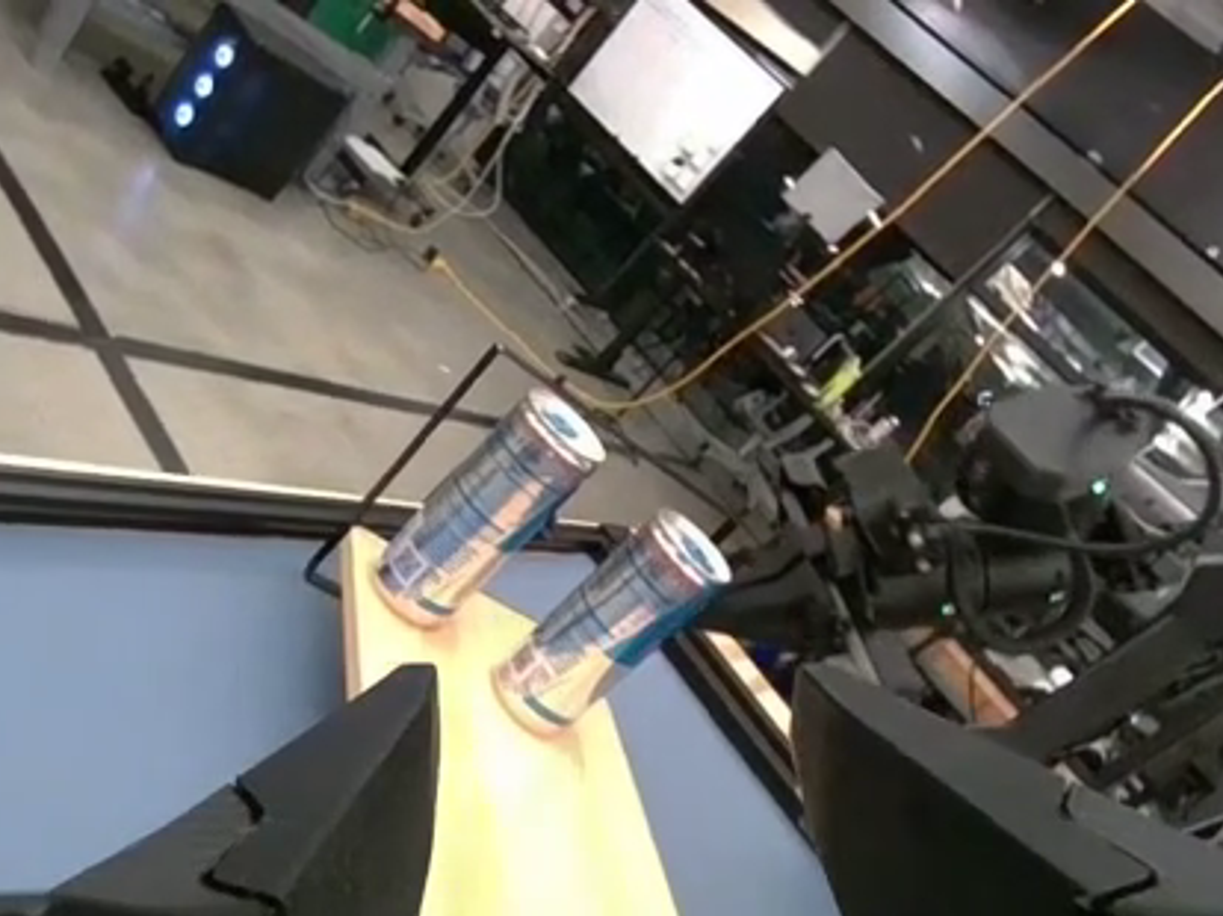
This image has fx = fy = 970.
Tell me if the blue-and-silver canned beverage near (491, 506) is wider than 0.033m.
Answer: yep
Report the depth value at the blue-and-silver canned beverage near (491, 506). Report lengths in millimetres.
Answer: 467mm
